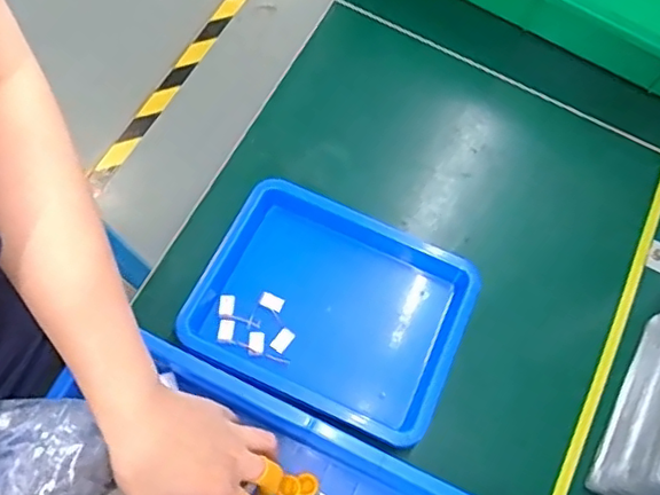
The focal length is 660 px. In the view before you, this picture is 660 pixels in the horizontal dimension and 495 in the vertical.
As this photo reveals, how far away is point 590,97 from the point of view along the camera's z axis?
2.293ft

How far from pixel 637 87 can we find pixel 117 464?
2.052 feet

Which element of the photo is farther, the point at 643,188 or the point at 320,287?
the point at 643,188

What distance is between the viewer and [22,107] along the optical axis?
0.338 metres

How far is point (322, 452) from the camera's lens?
0.532m

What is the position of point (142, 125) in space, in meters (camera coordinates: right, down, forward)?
(-0.442, -0.288, 1.557)

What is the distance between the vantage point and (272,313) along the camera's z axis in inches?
22.32

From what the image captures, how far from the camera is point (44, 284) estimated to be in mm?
364

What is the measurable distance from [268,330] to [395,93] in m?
0.296

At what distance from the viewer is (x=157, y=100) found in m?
1.553

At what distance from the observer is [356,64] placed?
2.308 ft

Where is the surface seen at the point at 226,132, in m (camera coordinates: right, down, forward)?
(-0.271, -0.301, 1.725)

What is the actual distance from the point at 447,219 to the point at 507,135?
0.405ft

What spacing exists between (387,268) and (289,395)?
0.151 metres

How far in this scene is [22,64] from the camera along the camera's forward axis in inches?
13.27

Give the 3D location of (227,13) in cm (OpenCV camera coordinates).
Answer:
(-25.6, -58.5, 164.6)

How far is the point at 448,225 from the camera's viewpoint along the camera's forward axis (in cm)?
63.0

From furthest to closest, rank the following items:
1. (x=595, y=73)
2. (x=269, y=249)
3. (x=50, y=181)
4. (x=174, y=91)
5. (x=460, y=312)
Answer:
(x=174, y=91)
(x=595, y=73)
(x=269, y=249)
(x=460, y=312)
(x=50, y=181)

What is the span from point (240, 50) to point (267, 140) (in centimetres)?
110.5

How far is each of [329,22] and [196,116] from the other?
3.449ft

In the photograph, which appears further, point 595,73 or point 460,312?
point 595,73

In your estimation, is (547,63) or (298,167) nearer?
(298,167)

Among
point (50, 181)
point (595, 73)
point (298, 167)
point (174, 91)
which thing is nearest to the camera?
point (50, 181)
